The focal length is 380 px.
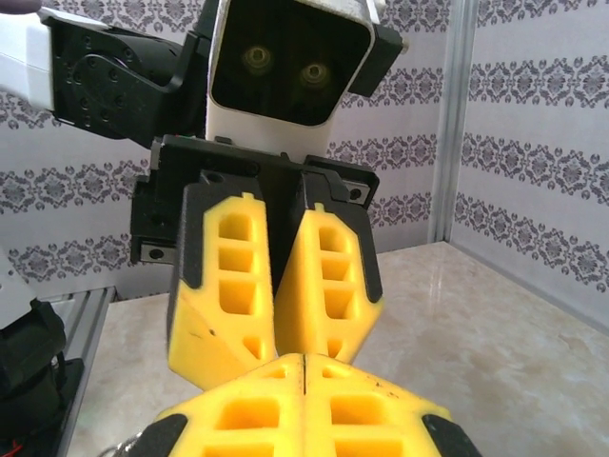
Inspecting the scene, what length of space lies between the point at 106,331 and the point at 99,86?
491 millimetres

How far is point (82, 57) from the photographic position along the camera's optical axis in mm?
200

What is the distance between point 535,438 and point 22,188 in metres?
0.796

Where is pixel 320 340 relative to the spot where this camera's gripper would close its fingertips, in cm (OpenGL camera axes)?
(0.4, 0.5, -1.2)

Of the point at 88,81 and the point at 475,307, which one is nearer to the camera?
the point at 88,81

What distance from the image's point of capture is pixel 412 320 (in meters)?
0.585

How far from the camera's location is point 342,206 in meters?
0.138

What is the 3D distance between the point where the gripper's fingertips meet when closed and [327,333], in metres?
0.016

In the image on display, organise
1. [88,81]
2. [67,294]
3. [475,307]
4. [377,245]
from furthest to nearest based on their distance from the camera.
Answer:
[377,245]
[67,294]
[475,307]
[88,81]

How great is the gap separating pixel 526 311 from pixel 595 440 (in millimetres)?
235

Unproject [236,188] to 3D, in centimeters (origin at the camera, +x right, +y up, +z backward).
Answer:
(-2.3, 1.5, -12.6)

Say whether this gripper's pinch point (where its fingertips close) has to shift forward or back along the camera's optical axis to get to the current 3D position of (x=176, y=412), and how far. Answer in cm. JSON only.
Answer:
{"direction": "back", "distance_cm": 2.8}

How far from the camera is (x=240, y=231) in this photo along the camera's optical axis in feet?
0.400

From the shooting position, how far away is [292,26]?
111mm

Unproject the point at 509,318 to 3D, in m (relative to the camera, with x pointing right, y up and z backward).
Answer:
(0.320, -0.134, -0.581)

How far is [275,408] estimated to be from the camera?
0.231 ft

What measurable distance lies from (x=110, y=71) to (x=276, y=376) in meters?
0.191

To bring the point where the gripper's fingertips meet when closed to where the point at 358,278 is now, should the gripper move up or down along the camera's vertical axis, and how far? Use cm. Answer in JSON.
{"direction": "up", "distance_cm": 2.0}

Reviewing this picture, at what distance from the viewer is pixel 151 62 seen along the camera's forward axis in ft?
0.680

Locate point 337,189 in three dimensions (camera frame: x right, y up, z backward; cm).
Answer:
(1.2, 1.6, -14.3)

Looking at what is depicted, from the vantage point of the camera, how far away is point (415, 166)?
0.839 metres

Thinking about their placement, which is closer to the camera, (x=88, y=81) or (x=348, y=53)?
(x=348, y=53)

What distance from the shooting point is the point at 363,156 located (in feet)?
2.596

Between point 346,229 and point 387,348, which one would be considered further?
point 387,348

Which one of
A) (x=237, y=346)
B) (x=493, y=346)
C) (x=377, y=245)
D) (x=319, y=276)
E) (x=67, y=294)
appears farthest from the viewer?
(x=377, y=245)

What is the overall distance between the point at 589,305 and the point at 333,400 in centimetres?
69.7

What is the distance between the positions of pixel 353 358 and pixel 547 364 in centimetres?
50.3
